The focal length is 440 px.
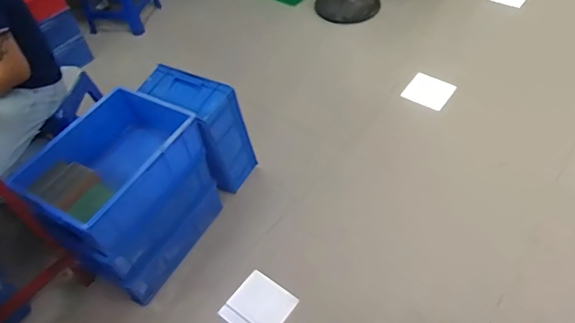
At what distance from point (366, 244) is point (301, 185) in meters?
0.395

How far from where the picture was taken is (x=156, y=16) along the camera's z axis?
252.5cm

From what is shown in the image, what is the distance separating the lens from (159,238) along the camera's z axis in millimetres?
1433

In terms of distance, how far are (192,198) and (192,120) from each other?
11.07 inches

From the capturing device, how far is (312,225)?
204.0 centimetres

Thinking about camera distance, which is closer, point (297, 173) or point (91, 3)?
point (297, 173)

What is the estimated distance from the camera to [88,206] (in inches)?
55.29

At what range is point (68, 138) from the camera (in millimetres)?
1352

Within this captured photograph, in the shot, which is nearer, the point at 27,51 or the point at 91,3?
the point at 27,51

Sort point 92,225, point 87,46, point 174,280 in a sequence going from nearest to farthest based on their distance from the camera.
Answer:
point 92,225, point 174,280, point 87,46

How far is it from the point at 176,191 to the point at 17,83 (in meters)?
0.574

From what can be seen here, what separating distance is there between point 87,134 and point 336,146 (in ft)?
3.553

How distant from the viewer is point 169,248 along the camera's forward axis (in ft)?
4.840

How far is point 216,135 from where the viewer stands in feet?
4.888

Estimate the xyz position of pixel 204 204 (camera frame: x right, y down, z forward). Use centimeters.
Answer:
(-28.3, 14.6, 153.9)

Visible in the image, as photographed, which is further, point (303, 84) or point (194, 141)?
point (303, 84)

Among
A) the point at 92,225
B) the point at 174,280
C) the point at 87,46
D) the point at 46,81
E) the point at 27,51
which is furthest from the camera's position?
the point at 87,46

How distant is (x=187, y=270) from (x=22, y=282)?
776 mm

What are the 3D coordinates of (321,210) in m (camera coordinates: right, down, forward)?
(0.159, 0.227, 2.080)

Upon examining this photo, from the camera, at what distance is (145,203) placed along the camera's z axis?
132.2cm

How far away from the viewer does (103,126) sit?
54.85 inches

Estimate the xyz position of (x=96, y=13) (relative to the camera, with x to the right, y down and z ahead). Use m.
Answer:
(-1.055, -0.821, 2.460)

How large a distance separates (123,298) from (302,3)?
78.46 inches
